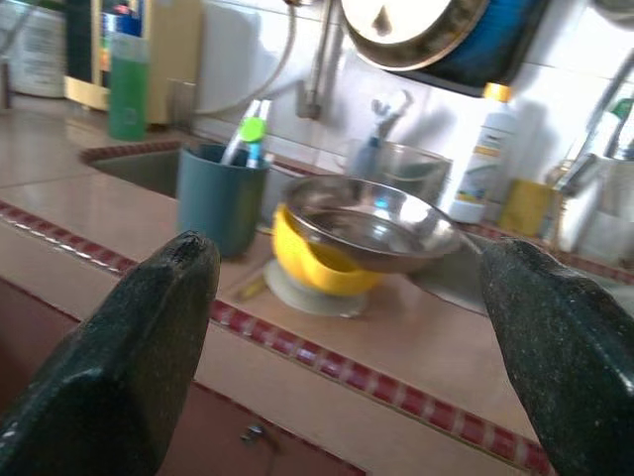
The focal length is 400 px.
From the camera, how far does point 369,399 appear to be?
263 millimetres

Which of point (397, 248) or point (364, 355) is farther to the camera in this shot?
point (397, 248)

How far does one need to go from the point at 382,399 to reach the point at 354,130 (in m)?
0.619

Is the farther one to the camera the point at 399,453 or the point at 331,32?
the point at 331,32

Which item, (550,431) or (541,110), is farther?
(541,110)

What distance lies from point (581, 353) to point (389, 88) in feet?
2.463

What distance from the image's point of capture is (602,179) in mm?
603

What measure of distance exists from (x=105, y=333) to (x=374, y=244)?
279 millimetres

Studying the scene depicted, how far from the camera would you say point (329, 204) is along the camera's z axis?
360mm

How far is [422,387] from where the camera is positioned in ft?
0.899

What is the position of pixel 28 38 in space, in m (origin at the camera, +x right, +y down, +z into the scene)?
(-0.591, -0.400, 0.809)

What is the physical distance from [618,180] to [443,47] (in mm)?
344

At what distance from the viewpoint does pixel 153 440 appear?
0.211ft

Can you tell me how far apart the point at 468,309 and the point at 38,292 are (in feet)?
1.365

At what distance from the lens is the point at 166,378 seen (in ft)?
0.226

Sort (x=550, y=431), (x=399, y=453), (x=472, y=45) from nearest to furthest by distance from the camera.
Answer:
1. (x=550, y=431)
2. (x=399, y=453)
3. (x=472, y=45)

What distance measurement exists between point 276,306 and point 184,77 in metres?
0.680

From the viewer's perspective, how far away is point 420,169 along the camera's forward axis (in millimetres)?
654

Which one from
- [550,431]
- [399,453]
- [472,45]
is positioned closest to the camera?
[550,431]

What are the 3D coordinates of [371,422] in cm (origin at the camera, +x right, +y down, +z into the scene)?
(3.6, 12.7, 26.8)

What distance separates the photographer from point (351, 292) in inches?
11.72

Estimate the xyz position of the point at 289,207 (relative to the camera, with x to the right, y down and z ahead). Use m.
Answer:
(-0.021, -0.020, 0.298)

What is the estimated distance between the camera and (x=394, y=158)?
662 mm
